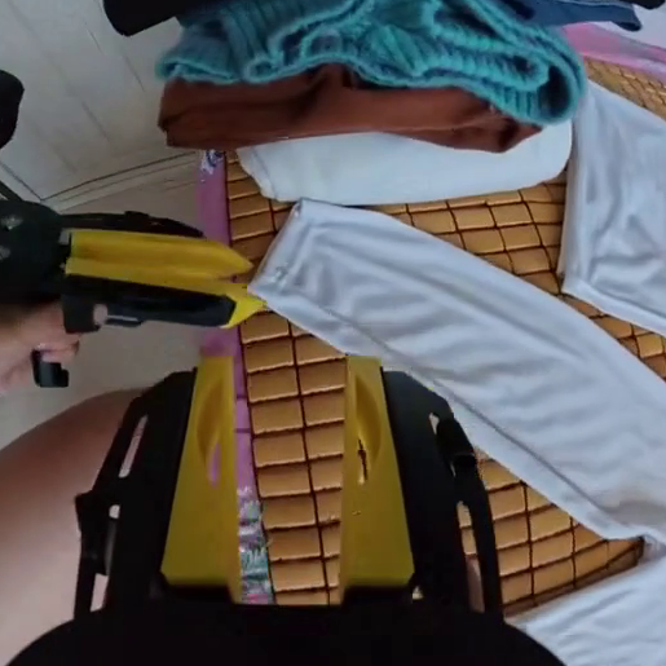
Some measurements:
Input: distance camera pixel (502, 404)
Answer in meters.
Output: 0.238 m
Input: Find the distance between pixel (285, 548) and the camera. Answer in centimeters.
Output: 21.0 cm
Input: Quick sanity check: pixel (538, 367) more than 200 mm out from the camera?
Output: Yes
